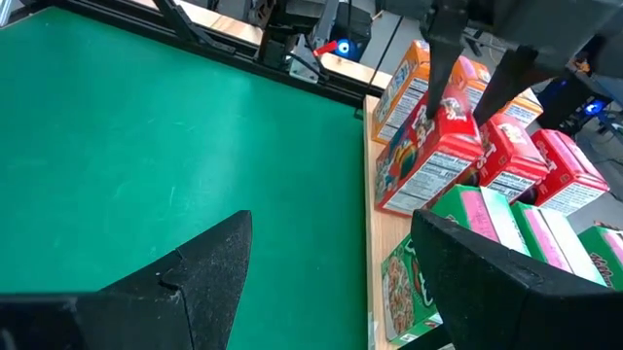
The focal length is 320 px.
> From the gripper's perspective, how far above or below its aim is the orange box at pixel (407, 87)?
Up 0.020 m.
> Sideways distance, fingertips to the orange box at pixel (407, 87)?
Right 0.104 m.
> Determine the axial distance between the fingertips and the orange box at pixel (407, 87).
0.288 m.
